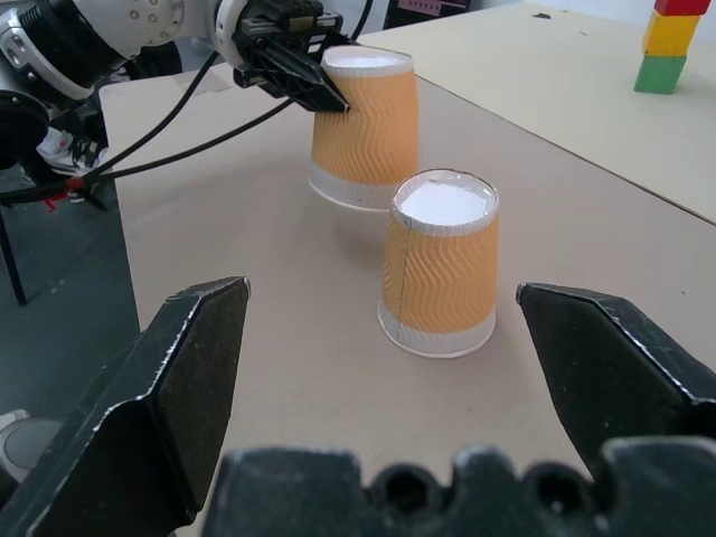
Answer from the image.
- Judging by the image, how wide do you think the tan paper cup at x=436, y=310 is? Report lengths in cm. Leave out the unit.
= 5.7
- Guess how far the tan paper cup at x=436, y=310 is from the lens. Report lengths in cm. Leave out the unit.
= 22.9
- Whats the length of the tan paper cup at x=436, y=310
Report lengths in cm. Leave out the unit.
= 10.3
